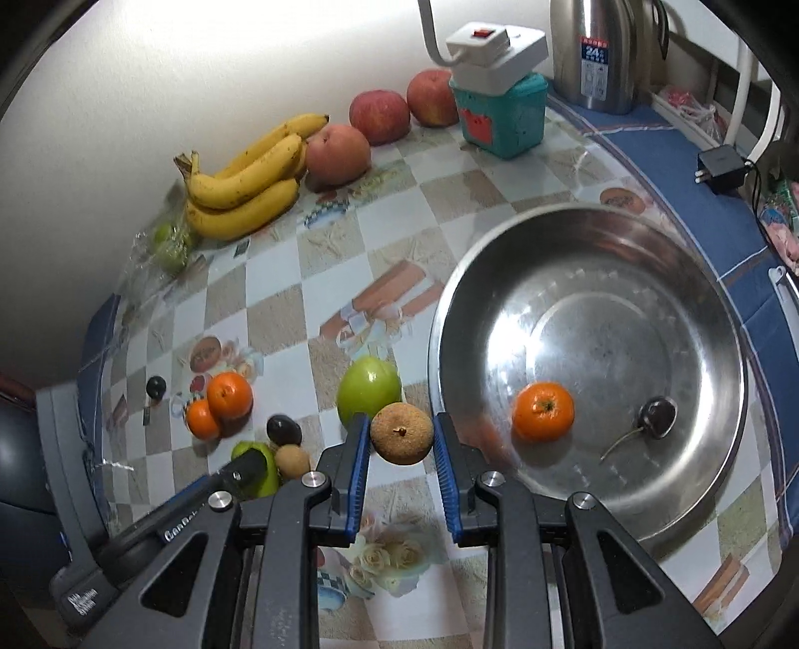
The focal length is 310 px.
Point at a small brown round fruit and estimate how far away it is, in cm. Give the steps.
Location: (400, 427)
Opposite edges: (401, 403), (401, 465)
Apparent size = 465 - 403 = 62 px
Actual size ~ 2.4 cm
Depth = focal length * actual size / apparent size = 310 * 2.4 / 62 = 12.0 cm
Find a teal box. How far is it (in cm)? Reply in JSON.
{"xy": [506, 125], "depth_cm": 21.9}
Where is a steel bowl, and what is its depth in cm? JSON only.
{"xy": [584, 298], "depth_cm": 19.1}
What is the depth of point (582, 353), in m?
0.180
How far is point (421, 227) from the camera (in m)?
0.250
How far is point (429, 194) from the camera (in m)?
0.263
